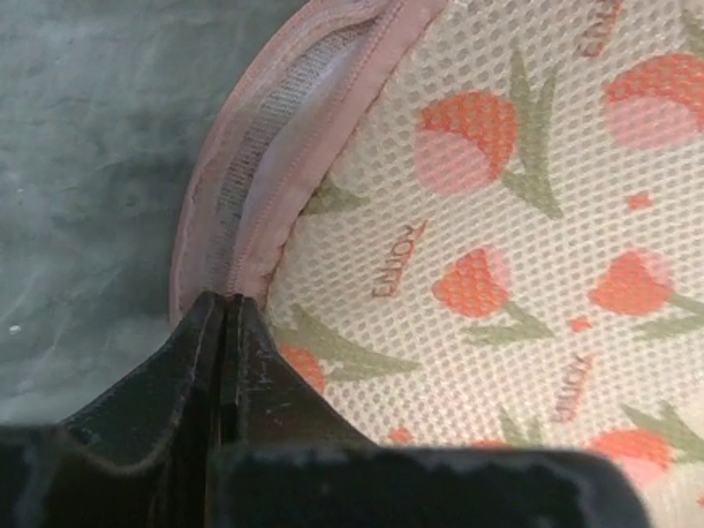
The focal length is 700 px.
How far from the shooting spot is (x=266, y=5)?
142 millimetres

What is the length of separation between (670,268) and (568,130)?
5.4 centimetres

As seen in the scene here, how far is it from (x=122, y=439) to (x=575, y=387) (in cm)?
14.2

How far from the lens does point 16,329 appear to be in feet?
0.49

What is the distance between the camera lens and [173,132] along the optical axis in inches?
5.69

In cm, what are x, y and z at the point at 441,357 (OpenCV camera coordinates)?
(2.0, 2.1, 16.9)

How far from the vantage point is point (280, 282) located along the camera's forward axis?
0.14 m

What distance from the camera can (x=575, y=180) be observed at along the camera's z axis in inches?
6.10

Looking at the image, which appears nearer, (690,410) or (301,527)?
(301,527)

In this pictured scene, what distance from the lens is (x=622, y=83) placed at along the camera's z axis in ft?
0.47

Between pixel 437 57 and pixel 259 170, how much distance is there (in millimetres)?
40

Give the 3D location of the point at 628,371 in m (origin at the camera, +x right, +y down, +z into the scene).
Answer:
(0.071, 0.028, 0.194)

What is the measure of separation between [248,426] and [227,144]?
78mm

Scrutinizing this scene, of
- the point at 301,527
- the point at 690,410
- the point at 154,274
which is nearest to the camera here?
the point at 301,527

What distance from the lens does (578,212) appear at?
6.31 inches

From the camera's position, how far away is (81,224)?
0.14 m

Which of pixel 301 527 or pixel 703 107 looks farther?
pixel 703 107

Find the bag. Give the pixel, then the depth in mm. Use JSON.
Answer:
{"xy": [627, 156], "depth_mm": 156}
